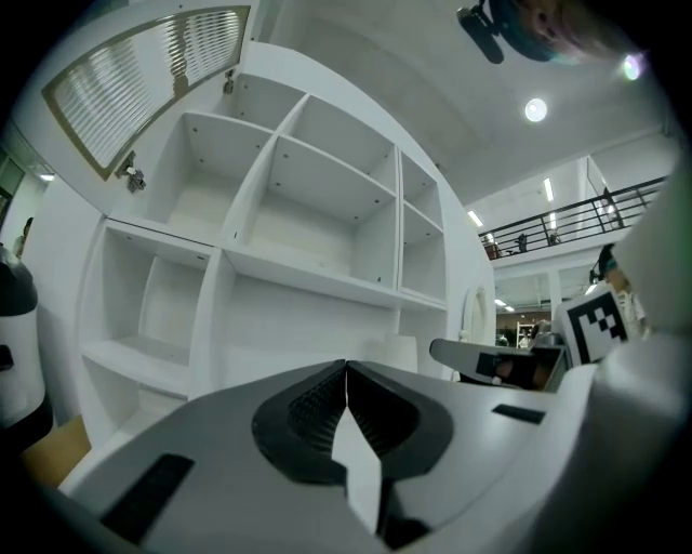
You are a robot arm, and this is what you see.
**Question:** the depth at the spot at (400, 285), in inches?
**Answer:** ~17.2 in.

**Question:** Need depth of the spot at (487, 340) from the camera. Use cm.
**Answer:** ~131.6 cm.

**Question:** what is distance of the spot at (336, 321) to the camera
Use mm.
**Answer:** ~593 mm.

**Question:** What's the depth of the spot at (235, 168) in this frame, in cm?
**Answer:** ~42.6 cm.

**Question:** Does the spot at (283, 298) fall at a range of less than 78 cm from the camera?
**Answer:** Yes.

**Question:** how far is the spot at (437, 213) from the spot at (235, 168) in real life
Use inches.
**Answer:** ~32.9 in.

